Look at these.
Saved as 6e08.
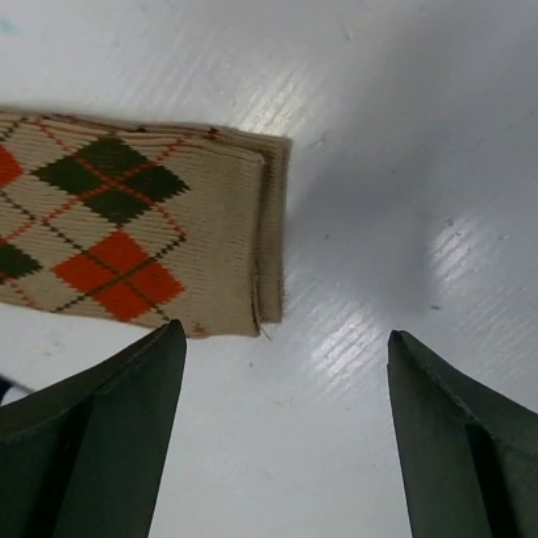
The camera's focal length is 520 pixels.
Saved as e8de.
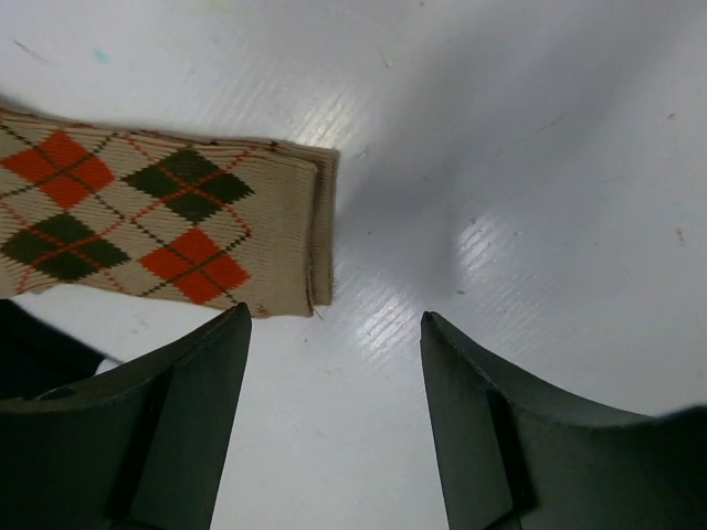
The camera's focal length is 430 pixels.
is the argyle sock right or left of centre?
Left.
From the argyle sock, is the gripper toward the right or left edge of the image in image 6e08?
Right.
